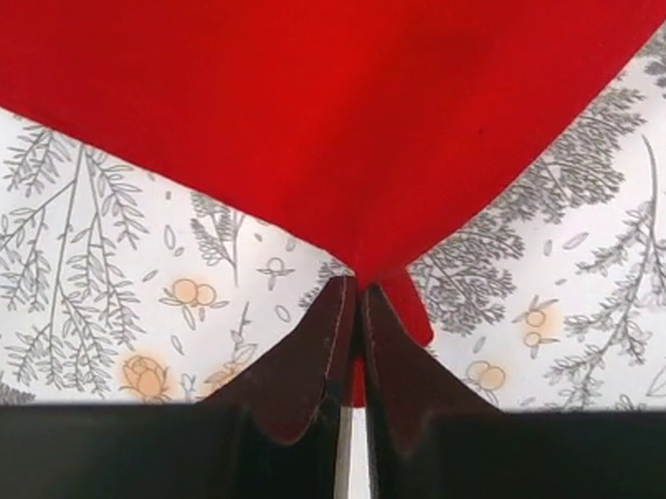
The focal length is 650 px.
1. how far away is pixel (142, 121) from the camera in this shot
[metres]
0.218 metres.
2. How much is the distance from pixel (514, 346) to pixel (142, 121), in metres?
0.156 metres.
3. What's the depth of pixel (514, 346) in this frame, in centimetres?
24.2 centimetres.
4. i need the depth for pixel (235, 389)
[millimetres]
87 millimetres.
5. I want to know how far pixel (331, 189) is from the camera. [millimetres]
219 millimetres.
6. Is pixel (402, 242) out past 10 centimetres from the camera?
Yes.
